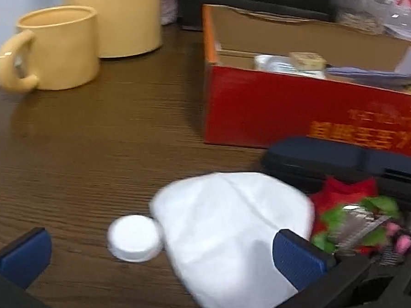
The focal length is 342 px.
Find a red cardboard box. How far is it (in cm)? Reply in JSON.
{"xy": [337, 118], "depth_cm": 25.6}
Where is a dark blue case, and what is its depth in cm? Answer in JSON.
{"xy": [359, 173], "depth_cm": 18.3}
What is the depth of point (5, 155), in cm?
27.3
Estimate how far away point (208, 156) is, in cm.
27.8
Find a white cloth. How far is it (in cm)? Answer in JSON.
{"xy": [227, 241], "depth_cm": 18.2}
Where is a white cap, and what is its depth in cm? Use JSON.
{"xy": [134, 237], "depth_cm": 19.5}
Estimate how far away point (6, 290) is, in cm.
7.2
